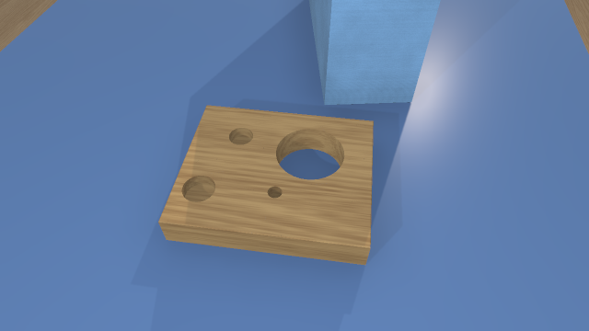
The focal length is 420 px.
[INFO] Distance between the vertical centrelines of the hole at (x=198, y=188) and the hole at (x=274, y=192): 4.9cm
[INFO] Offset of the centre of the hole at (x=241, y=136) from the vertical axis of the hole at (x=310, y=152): 5.2cm
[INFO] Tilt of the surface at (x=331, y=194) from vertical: 90°
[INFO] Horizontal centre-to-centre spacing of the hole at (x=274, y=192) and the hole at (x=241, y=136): 5.6cm
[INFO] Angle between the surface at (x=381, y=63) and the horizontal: 90°
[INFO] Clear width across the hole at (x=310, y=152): 4.7cm
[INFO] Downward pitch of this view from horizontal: 50°
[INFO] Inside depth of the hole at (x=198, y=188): 0.9cm
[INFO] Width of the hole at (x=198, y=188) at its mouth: 2.1cm
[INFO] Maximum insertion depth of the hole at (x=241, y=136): 0.9cm
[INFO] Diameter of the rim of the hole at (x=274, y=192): 0.9cm
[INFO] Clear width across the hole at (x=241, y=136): 1.7cm
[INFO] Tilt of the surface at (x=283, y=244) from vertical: 0°
